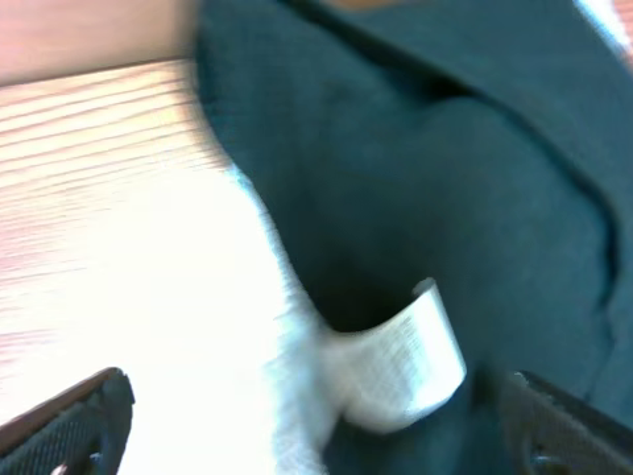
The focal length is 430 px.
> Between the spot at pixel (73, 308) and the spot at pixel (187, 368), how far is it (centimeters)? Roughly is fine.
8 cm
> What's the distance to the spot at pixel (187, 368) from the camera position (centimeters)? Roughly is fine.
26 cm
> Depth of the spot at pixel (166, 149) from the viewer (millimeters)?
278 mm
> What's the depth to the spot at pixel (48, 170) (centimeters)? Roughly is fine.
27 cm
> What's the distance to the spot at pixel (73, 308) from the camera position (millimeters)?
258 mm
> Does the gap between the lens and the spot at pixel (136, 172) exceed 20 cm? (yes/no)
Yes
